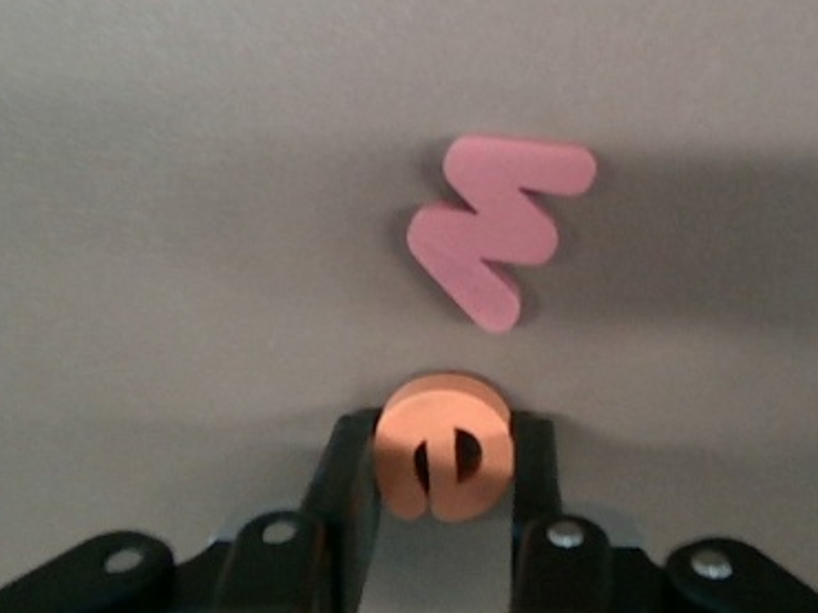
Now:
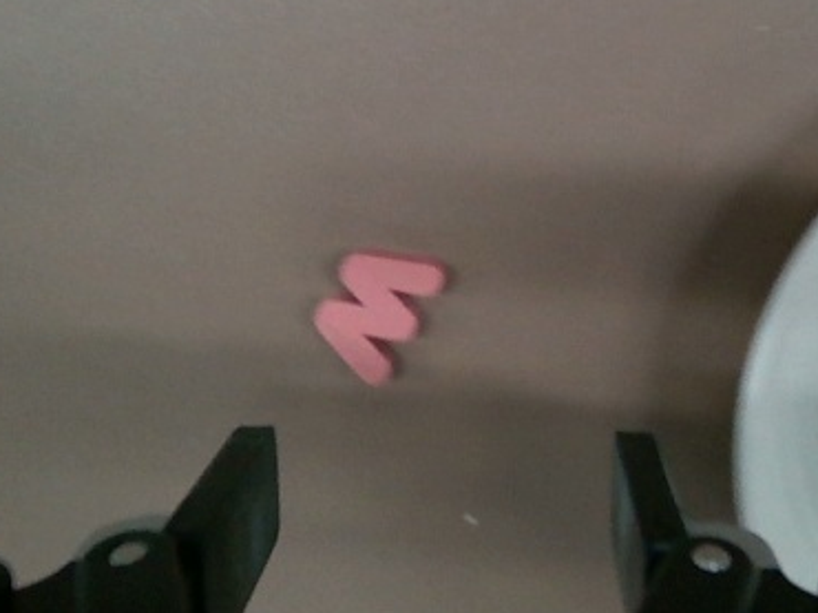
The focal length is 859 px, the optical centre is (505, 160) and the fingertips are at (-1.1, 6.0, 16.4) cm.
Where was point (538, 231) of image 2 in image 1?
[730, 95]
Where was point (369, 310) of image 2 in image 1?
[487, 220]
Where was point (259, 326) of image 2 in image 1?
[325, 258]
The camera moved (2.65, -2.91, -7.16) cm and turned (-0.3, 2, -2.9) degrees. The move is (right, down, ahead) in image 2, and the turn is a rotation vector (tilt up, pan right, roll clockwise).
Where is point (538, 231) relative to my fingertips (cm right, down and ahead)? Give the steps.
In image 1: (730, 95)
Lens distortion: small
With the camera's turn undone = (730, 95) rotated by (0.3, -2, 2.9) degrees = (701, 102)
Disparity in x = 701 - 538 = 163 px
Pixels from centre = 701 - 505 = 196 px
Depth = (focal length * move right - pixels from centre * move ahead) / disparity = (859 * 2.65 - 196 * (-7.16)) / 163 = (2276.35 - (-1403.36)) / 163 = 3679.71 / 163 = 22.6 cm
Right of the camera = (x - centre x) * depth / focal length = (538 - 505) * 22.6 / 859 = 0.9 cm
Down from the camera = (y - centre y) * depth / focal length = (231 - 160) * 22.6 / 859 = 1.9 cm
Offset = (right, down, depth) - fingertips = (0.9, 1.9, 22.6) - (-1.1, 6.0, 16.4) = (2.0, -4.1, 6.2) cm
Between the fingers? no
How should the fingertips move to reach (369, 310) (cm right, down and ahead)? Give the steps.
In image 1: (487, 220)
Lens distortion: small
With the camera's turn undone = (487, 220) rotated by (0.3, -2, 2.9) degrees = (454, 214)
Disparity in y = 214 - 310 = -96 px
Pixels from centre = 214 - 160 = 54 px
Depth = (focal length * move down - pixels from centre * move ahead) / disparity = (859 * (-2.91) - 54 * (-7.16)) / (-96) = (-2499.69 - (-386.64)) / (-96) = -2113.05 / (-96) = 22.0 cm
Right of the camera = (x - centre x) * depth / focal length = (369 - 505) * 22.0 / 859 = -3.5 cm
Down from the camera = (y - centre y) * depth / focal length = (310 - 160) * 22.0 / 859 = 3.8 cm
Offset = (right, down, depth) - fingertips = (-3.5, 3.8, 22.0) - (-1.1, 6.0, 16.4) = (-2.4, -2.2, 5.6) cm
Between the fingers? no
